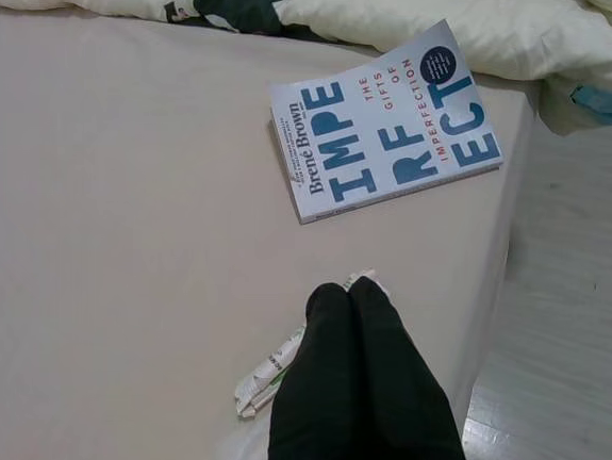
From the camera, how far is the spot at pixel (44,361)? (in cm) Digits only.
34.5
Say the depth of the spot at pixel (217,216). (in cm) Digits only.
40.1
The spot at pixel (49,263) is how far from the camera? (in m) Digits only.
0.395
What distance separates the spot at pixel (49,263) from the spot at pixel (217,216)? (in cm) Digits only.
15.8
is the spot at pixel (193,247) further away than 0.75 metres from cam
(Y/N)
N
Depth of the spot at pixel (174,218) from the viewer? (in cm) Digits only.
40.6
